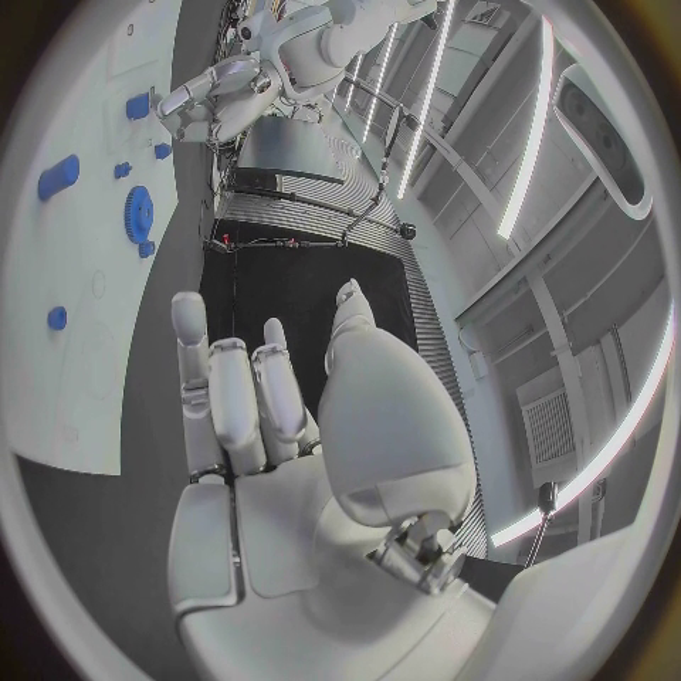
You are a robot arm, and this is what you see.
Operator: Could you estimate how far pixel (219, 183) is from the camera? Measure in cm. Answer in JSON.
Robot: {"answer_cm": 59.7}
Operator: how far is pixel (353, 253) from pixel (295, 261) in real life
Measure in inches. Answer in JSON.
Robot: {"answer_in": 19.0}
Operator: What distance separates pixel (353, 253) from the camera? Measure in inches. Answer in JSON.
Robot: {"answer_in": 54.1}
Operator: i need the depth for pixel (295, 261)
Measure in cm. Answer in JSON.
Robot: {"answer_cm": 111.3}
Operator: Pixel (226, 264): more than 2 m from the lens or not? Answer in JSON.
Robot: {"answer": false}
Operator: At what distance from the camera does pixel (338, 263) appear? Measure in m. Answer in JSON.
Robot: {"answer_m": 1.268}
